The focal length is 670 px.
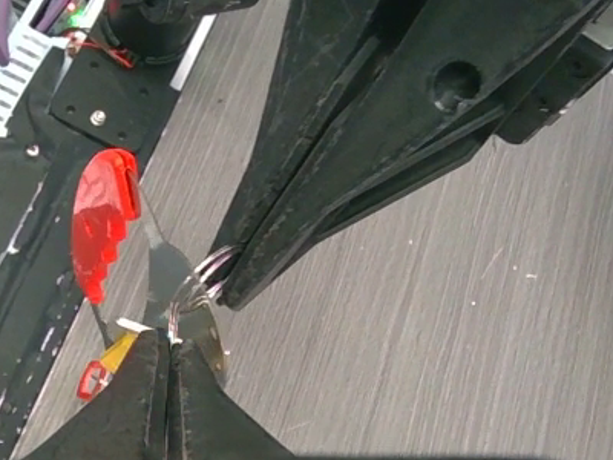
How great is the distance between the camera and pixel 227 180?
50.1cm

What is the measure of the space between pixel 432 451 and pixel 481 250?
0.568 feet

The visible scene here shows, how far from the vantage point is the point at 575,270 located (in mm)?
630

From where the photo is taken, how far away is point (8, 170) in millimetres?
425

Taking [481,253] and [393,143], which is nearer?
[393,143]

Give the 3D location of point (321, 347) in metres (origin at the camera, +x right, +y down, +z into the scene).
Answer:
(0.009, 0.087, 0.498)

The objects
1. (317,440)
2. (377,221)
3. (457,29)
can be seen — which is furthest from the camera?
(377,221)

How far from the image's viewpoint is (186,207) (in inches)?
18.87

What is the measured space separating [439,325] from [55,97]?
13.45 inches

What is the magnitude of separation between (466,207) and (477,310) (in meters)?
0.088

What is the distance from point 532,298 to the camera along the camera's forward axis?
0.600 m

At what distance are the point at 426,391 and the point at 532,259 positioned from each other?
0.531 ft

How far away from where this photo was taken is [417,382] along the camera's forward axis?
0.528 metres

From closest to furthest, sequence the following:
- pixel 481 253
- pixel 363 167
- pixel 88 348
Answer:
pixel 363 167 → pixel 88 348 → pixel 481 253

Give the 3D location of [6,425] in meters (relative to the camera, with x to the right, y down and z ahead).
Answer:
(-0.187, 0.123, 0.384)

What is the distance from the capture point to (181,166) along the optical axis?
1.597 feet

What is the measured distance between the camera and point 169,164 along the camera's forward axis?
48.3cm

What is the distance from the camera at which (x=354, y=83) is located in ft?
0.443

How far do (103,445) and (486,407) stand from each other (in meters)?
0.511

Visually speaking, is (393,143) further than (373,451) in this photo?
No

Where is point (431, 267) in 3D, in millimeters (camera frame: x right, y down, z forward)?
(97, 31, 562)

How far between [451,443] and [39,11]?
44.9cm

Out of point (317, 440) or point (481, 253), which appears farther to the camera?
point (481, 253)
